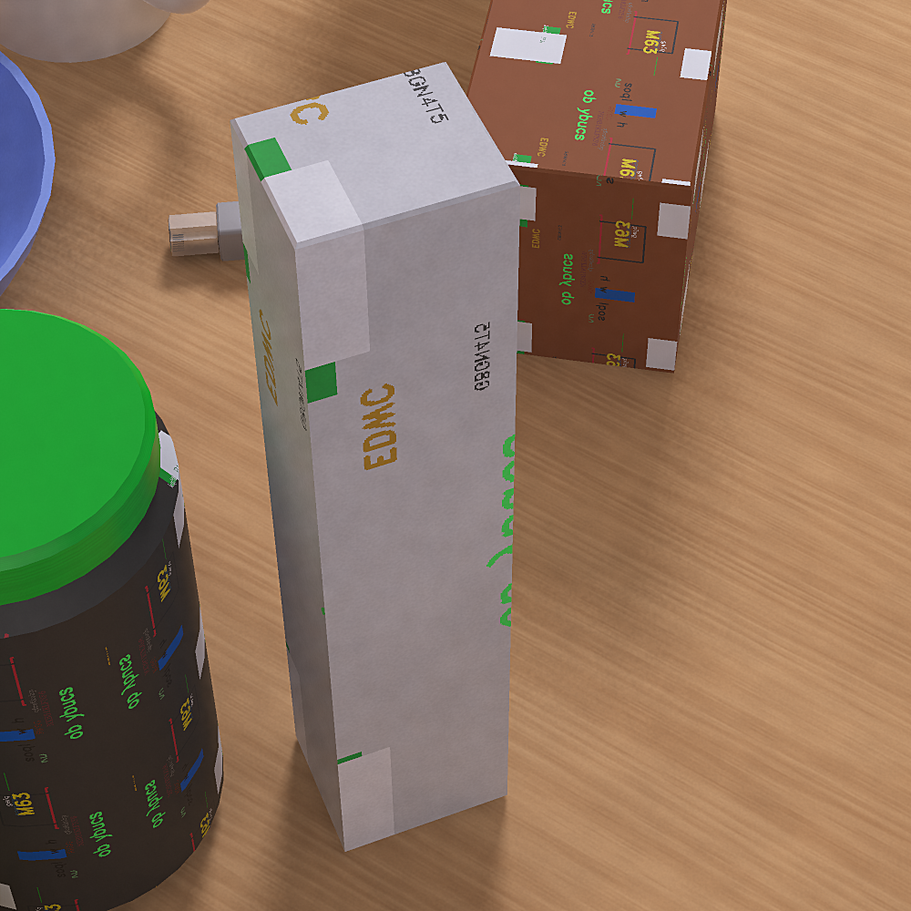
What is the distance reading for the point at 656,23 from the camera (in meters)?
0.68

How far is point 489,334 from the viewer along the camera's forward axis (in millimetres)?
463

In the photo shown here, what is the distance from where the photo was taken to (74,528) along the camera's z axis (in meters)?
0.47

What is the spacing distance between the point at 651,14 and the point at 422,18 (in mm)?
138

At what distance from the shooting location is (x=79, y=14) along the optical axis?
0.77m

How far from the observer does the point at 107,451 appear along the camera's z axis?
48.8cm

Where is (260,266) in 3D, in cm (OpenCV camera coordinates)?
(-3.9, -3.7, 46.2)

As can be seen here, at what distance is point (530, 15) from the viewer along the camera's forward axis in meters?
0.68

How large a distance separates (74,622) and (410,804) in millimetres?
132

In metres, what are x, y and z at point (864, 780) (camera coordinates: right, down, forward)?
(0.106, 0.084, 0.605)

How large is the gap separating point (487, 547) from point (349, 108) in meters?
0.12

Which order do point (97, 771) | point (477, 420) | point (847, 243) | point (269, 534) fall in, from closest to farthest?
point (477, 420)
point (97, 771)
point (269, 534)
point (847, 243)

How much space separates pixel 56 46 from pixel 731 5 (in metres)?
0.23

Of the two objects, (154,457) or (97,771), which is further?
(97,771)

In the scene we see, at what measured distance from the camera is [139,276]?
2.369 feet

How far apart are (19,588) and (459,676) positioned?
12.0 centimetres

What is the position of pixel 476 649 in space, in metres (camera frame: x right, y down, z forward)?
(0.005, 0.046, 0.546)

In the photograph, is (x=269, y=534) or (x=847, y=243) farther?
(x=847, y=243)

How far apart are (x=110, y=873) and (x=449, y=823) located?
0.09 meters

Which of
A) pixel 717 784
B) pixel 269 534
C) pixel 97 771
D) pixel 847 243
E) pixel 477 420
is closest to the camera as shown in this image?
pixel 477 420

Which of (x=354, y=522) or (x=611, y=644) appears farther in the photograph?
(x=611, y=644)

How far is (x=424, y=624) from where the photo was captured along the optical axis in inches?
20.85

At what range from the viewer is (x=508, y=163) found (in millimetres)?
642
